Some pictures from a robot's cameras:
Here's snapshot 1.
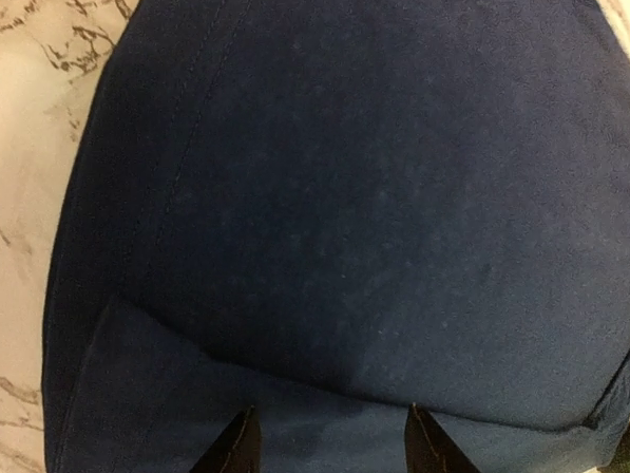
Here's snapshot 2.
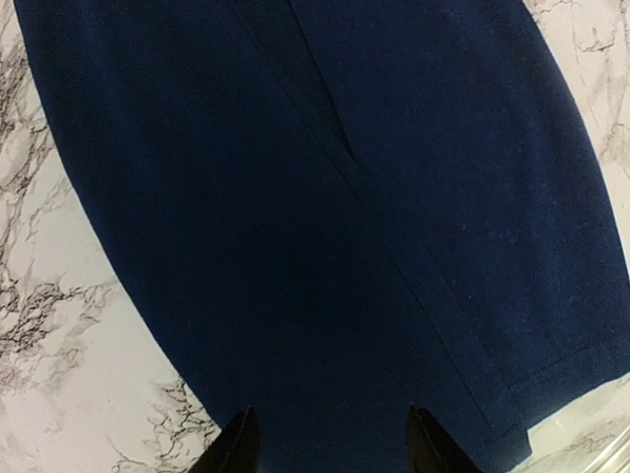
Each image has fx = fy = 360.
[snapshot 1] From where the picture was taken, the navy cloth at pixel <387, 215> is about 10.8 cm away.
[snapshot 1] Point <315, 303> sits 10.8 cm from the camera.
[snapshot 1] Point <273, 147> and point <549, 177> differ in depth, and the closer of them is point <273, 147>.
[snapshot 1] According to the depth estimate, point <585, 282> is 16.3 cm from the camera.
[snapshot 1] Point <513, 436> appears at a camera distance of 18.0 cm.
